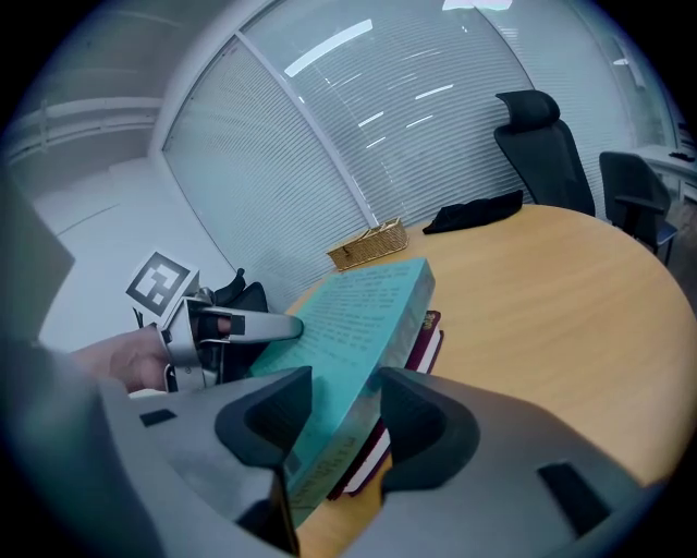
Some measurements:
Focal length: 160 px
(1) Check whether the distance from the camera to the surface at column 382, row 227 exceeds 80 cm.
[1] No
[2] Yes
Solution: [1] No
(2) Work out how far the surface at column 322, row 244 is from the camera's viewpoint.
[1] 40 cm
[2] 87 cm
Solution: [2] 87 cm
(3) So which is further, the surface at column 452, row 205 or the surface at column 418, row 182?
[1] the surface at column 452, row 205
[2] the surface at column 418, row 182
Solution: [2] the surface at column 418, row 182
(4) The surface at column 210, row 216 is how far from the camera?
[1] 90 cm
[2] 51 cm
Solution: [1] 90 cm
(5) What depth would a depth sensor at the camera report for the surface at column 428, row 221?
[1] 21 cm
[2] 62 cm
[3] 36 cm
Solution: [2] 62 cm
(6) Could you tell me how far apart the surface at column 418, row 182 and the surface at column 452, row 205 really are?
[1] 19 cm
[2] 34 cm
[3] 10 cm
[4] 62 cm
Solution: [1] 19 cm
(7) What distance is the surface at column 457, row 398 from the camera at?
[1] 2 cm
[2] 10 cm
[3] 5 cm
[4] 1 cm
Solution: [3] 5 cm
